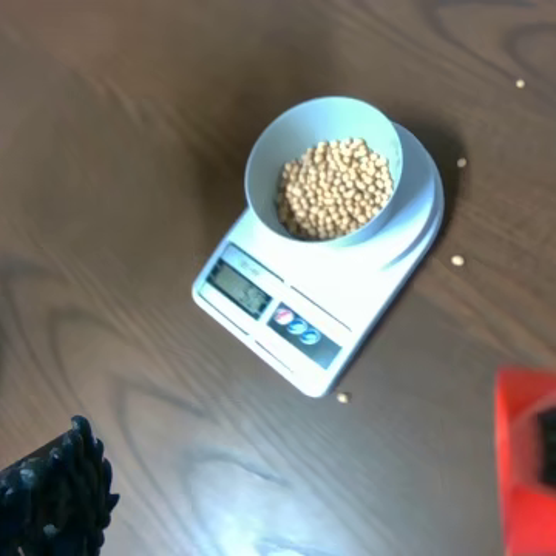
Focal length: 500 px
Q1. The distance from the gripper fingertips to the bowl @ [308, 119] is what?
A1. around 33.8 centimetres

